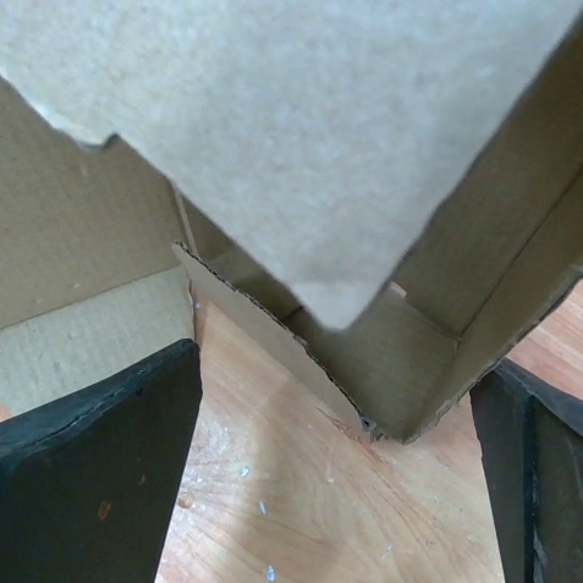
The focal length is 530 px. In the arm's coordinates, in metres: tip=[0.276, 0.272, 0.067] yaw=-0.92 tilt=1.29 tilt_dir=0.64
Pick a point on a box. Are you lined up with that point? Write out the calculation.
Box: at (12, 231)
Going straight down, the gripper lands at: (337, 386)
Gap right in the picture ≈ -0.094 m
Gap up in the picture ≈ 0.032 m
Picture right, in the arm's axes = (cos(yaw), sin(yaw)) = (cos(-0.92), sin(-0.92)) = (0.606, -0.796)
Picture up, in the arm's axes = (-sin(yaw), cos(yaw)) = (0.796, 0.606)
Move = gap right × picture right + gap up × picture up = -0.094 × (0.606, -0.796) + 0.032 × (0.796, 0.606) = (-0.031, 0.094) m
New position = tip + move = (0.276, 0.272) + (-0.031, 0.094) = (0.245, 0.366) m
Length of the move = √((-0.031)² + 0.094²) = 0.099 m
Lined up (within 0.02 m)? 0.099 ≥ 0.02, so no
